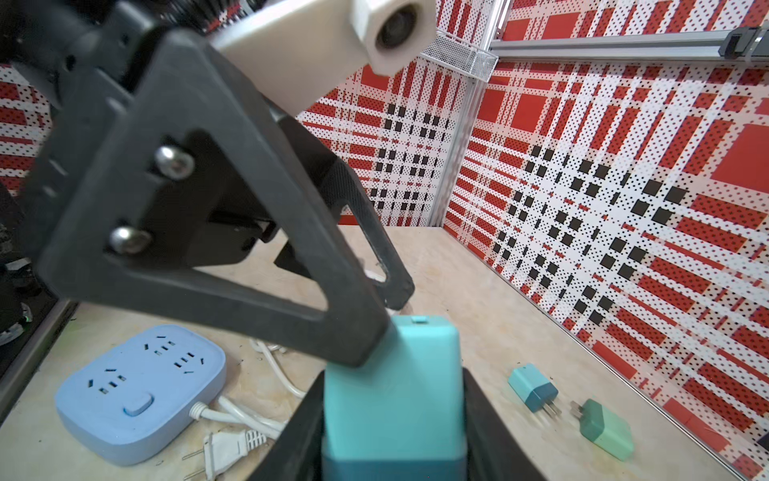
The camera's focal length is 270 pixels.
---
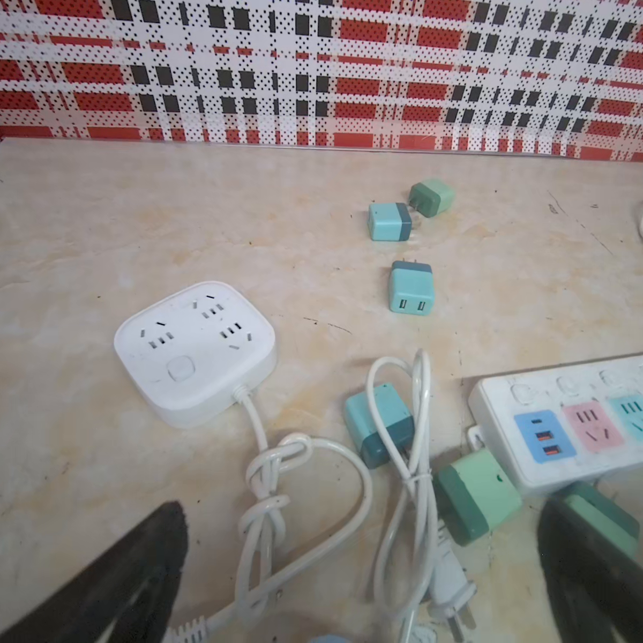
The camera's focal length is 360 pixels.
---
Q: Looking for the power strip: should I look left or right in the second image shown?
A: Right.
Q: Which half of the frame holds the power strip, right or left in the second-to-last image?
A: Left.
